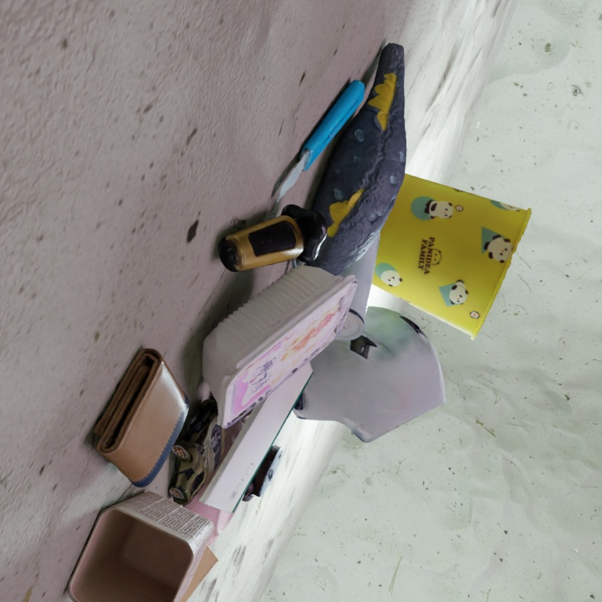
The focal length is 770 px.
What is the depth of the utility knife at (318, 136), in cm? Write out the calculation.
Edges: (363, 82), (276, 199)
True size across the view ≈ 15.3 cm
Size in the image = √((363 − 276)² + (199 − 82)²) = 146 px
Depth = focal length × true size / size in the image = 770 × 15.3 / 146 = 80.7 cm
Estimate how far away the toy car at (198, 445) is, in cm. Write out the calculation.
Edges: (217, 408), (168, 495)
True size across the view ≈ 10.8 cm
Size in the image = √((217 − 168)² + (495 − 408)²) = 100 px
Depth = focal length × true size / size in the image = 770 × 10.8 / 100 = 83.2 cm
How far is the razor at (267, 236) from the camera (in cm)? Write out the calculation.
Edges: (218, 244), (326, 230)
True size across the view ≈ 10.2 cm
Size in the image = √((326 − 218)² + (244 − 230)²) = 109 px
Depth = focal length × true size / size in the image = 770 × 10.2 / 109 = 72.1 cm
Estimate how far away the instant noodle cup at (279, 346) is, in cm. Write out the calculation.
Edges: (211, 394), (353, 277)
True size across the view ≈ 18.2 cm
Size in the image = √((353 − 211)² + (394 − 277)²) = 184 px
Depth = focal length × true size / size in the image = 770 × 18.2 / 184 = 76.2 cm
